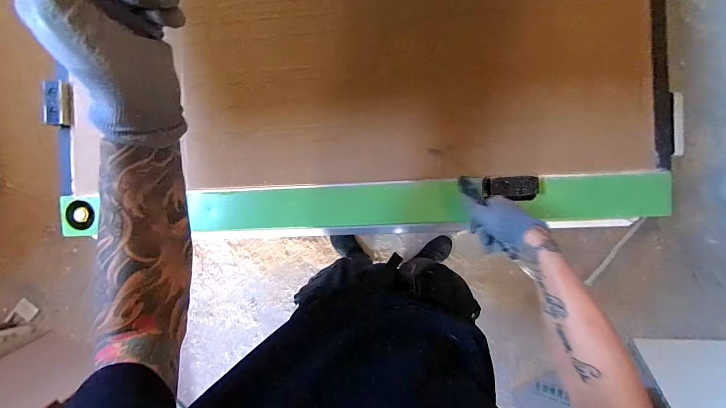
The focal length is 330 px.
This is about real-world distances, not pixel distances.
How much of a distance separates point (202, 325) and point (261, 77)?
4.411 feet

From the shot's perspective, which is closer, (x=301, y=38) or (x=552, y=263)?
(x=552, y=263)

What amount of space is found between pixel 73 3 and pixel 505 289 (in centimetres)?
157.3

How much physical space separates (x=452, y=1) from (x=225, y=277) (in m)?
1.463

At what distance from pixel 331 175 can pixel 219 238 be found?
1.064m

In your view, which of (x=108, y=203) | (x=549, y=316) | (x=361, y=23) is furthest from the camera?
(x=361, y=23)

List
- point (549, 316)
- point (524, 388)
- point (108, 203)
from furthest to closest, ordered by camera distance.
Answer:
point (524, 388), point (549, 316), point (108, 203)

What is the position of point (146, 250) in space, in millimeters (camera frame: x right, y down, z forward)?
(-199, 43, 308)

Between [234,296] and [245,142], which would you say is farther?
[234,296]

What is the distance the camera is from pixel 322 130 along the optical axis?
0.743m

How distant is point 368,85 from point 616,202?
58.2 cm

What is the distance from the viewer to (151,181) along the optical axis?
11.47 inches

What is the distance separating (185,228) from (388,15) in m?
0.571

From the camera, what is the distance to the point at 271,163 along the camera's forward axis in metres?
0.755

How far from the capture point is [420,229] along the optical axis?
5.106 feet

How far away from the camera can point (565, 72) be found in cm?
67.1

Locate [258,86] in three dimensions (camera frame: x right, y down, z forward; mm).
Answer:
(-223, -251, 713)

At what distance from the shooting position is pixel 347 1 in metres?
0.679

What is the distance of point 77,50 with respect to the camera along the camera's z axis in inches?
8.68

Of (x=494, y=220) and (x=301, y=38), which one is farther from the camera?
(x=301, y=38)

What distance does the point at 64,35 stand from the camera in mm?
214

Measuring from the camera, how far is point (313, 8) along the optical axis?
2.254 feet

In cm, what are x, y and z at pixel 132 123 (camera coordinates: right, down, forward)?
(-18.0, -6.3, 26.2)
